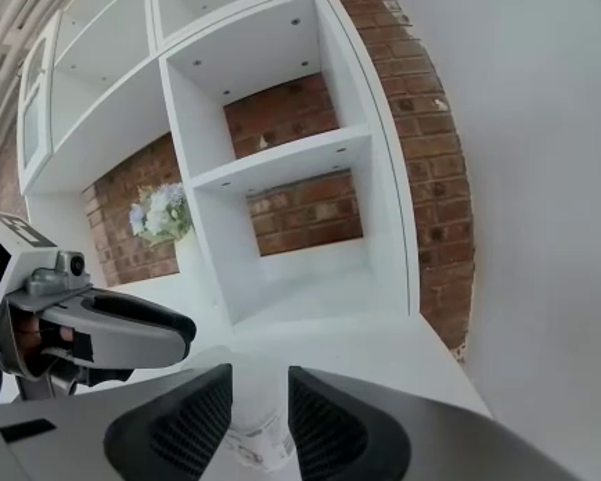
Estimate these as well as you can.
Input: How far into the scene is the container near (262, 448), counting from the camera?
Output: Maybe 8.9cm.
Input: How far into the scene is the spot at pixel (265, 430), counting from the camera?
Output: Maybe 9.1cm.
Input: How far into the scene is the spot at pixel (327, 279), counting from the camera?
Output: Maybe 46.0cm.
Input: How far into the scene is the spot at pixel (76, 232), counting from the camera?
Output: Maybe 53.6cm.
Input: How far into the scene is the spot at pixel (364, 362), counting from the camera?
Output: Maybe 20.9cm.
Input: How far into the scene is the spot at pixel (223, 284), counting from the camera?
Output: Maybe 31.4cm.
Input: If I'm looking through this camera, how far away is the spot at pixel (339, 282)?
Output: Maybe 43.3cm.
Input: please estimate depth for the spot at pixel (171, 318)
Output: About 16.5cm.
